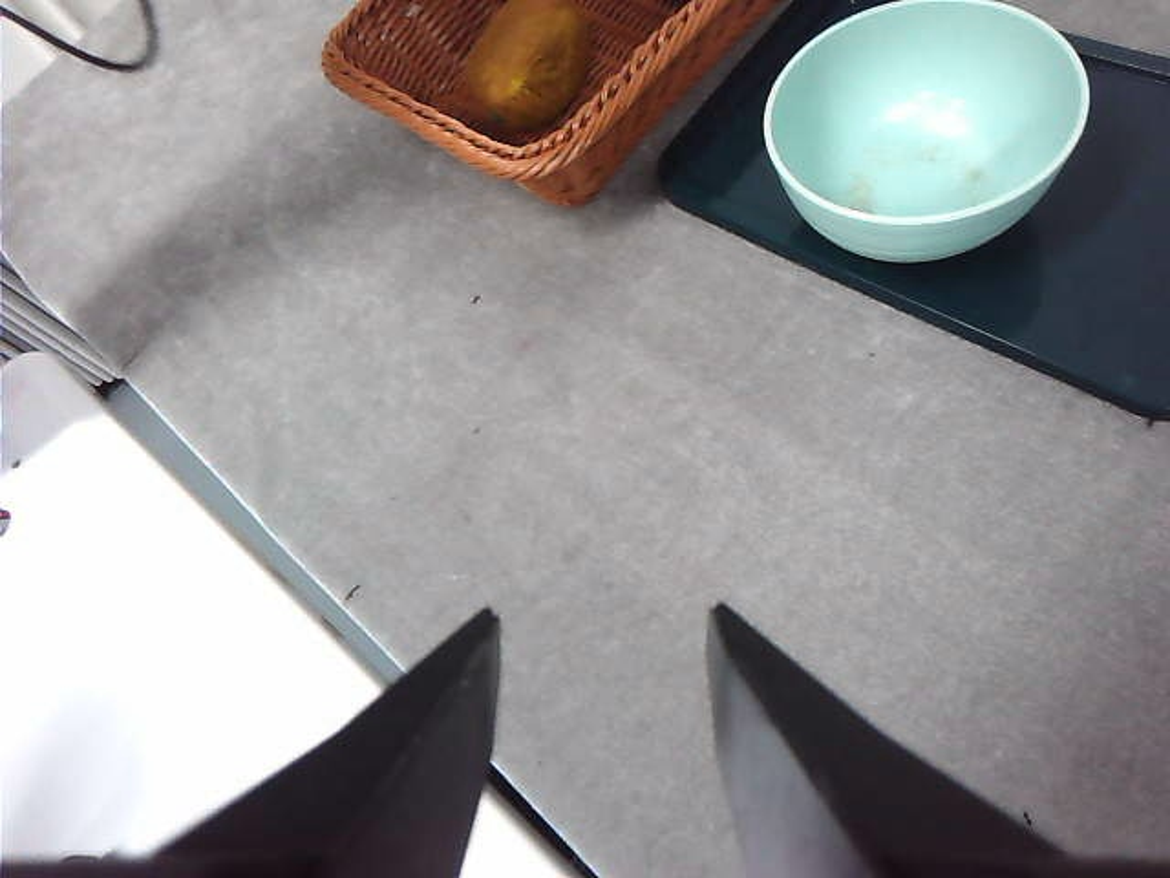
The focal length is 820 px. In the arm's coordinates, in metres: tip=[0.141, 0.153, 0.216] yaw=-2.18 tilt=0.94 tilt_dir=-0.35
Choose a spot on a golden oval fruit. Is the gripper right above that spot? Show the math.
Golden oval fruit: pixel (525, 61)
Where the gripper would land: (780, 796)
Offset right in the picture ≈ -0.086 m
Offset up in the picture ≈ 0.338 m
Picture right, in the arm's axes = (cos(yaw), sin(yaw)) = (cos(-2.18), sin(-2.18)) = (-0.572, -0.820)
Picture up, in the arm's axes = (-sin(yaw), cos(yaw)) = (0.820, -0.572)
Move = offset right × picture right + offset up × picture up = -0.086 × (-0.572, -0.820) + 0.338 × (0.820, -0.572) = (0.326, -0.123) m
New position = tip + move = (0.141, 0.153) + (0.326, -0.123) = (0.467, 0.030) m
Length of the move = √(0.326² + (-0.123)²) = 0.348 m
Lined up (within 0.02 m)? 0.348 ≥ 0.02, so no
